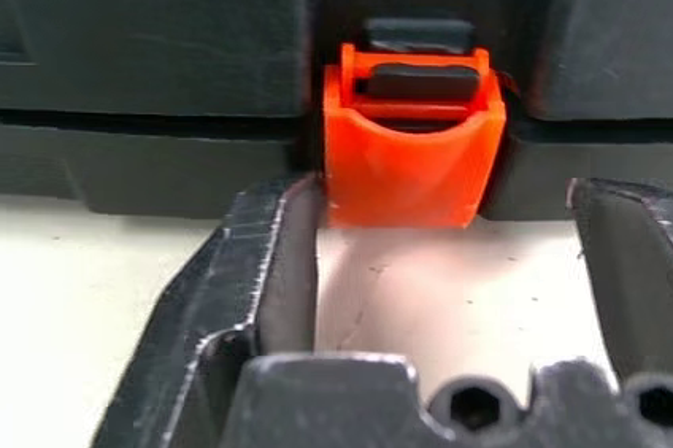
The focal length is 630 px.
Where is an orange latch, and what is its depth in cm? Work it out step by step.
Pixel: (413, 153)
Opposite edges: (323, 135), (503, 135)
Span in pixels = 503 - 323 = 180 px
Real span ≈ 2.6 cm
Depth = focal length · real span / span in pixels = 630 · 2.6 / 180 = 9.1 cm
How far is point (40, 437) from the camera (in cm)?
9.8
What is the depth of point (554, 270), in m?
0.13
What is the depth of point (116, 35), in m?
0.08
